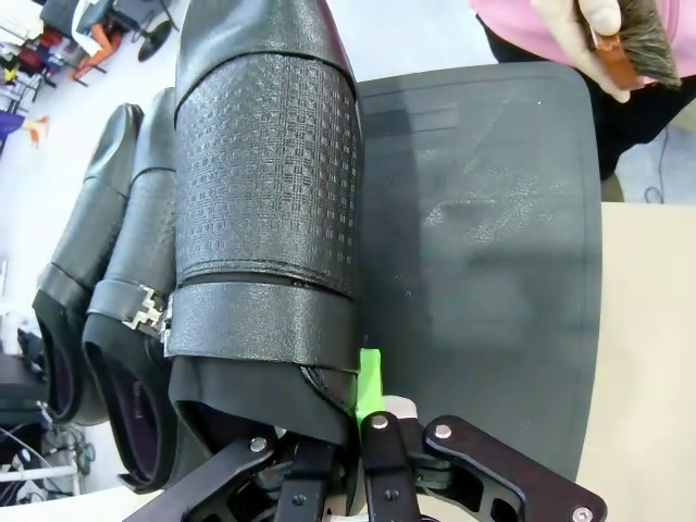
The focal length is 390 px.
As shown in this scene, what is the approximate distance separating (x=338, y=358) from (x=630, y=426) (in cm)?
25.7

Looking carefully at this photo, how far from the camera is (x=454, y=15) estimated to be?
1314mm

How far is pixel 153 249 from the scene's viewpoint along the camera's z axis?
0.687ft

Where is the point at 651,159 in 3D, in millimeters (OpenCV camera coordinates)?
(906, -321, 902)

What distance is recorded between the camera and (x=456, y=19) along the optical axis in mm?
1305

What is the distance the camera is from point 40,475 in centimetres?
165.5

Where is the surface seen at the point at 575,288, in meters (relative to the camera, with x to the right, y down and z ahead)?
(0.116, 0.011, 0.179)

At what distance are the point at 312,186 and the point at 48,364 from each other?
12.09 inches

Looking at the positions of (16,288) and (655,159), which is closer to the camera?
(655,159)

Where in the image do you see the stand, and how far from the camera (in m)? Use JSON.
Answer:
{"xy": [491, 251], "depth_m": 0.196}

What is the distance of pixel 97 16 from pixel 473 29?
213.5 cm

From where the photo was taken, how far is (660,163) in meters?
0.89

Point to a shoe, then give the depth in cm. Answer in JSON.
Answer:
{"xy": [268, 184], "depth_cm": 10.9}

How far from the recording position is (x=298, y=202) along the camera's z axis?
110mm

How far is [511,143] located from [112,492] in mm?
1972

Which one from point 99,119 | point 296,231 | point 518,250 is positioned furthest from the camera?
point 99,119

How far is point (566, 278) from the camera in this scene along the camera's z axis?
0.18 m

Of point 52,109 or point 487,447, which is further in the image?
point 52,109

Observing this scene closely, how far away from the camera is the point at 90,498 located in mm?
1217
